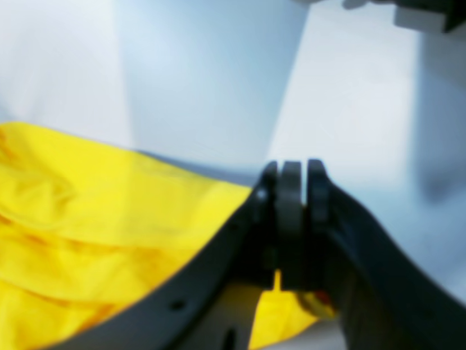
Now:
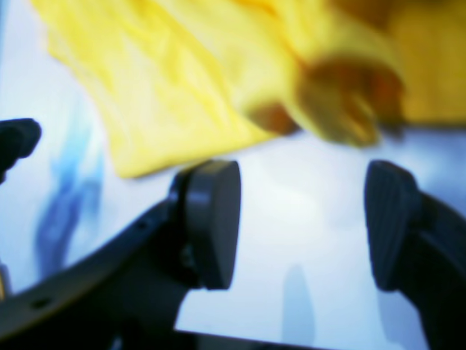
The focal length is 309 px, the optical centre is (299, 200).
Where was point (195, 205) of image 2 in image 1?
moved
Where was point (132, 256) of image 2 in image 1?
on the gripper
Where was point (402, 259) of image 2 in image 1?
on the gripper
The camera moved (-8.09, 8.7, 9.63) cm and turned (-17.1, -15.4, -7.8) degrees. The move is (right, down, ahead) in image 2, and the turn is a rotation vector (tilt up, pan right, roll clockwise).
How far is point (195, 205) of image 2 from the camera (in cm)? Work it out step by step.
Match in image 1: it moved, so can't triangulate
Depth ≈ 8.1 cm
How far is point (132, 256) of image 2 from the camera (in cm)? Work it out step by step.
Match in image 1: it moves with the camera, so can't triangulate
Depth ≈ 6.8 cm
